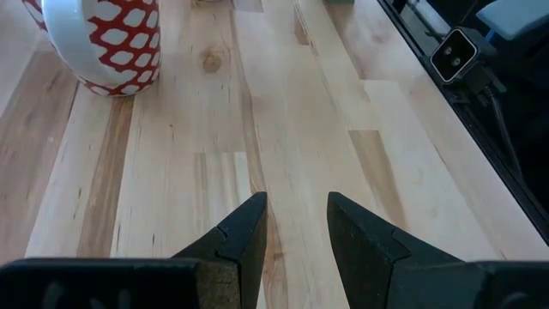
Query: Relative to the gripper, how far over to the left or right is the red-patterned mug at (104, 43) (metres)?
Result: 0.121 left
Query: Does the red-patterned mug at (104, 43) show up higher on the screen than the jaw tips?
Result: yes
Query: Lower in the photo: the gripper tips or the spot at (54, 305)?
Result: the spot at (54, 305)
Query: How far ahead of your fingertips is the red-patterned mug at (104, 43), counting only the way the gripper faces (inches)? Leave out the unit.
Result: 3.7
